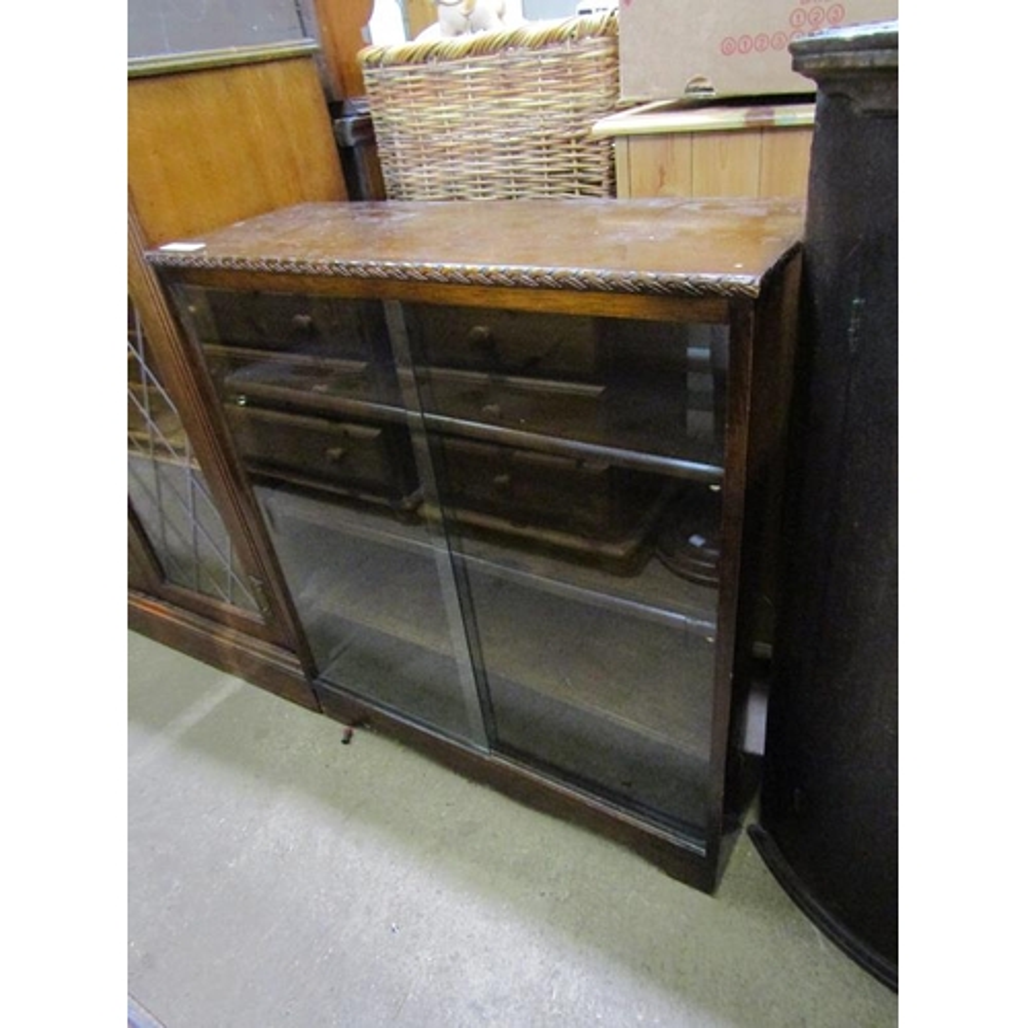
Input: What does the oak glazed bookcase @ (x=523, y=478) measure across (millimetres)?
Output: About 980 millimeters across.
